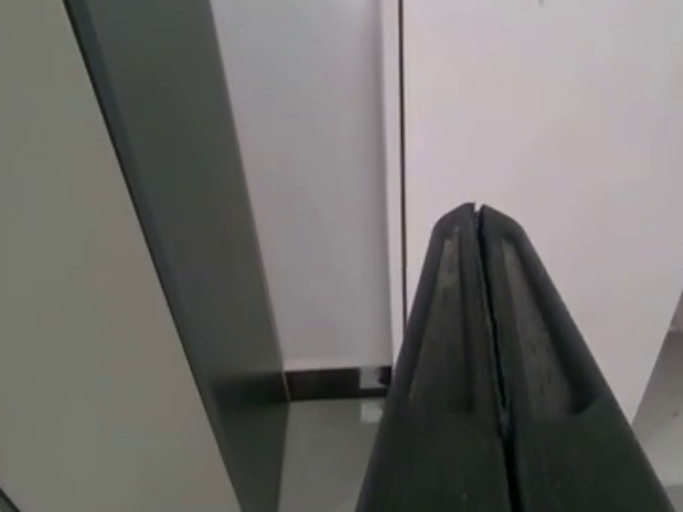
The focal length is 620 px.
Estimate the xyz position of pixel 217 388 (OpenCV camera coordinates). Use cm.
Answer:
(-10.6, 11.6, 55.8)

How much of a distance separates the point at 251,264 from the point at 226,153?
0.137 meters

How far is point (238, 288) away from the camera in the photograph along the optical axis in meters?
0.637

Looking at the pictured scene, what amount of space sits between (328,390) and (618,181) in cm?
59.9

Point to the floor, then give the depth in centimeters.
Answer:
(324, 471), 81.7 centimeters

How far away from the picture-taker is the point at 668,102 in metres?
0.343

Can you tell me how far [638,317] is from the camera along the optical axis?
1.506ft

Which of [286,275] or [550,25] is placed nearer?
[550,25]

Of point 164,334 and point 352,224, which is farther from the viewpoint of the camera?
point 352,224

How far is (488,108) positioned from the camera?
0.349 m

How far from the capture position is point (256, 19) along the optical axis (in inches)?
22.89

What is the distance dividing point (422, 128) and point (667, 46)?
145 millimetres

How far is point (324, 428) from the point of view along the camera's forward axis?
866mm

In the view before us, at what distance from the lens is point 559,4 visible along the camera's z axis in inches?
12.18

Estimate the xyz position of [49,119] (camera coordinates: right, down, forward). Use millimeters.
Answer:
(-164, -78, 375)

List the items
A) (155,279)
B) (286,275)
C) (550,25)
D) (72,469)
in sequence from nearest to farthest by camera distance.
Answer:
(550,25) → (155,279) → (72,469) → (286,275)

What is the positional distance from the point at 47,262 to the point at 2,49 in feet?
0.486

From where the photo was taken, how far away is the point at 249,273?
0.695 m
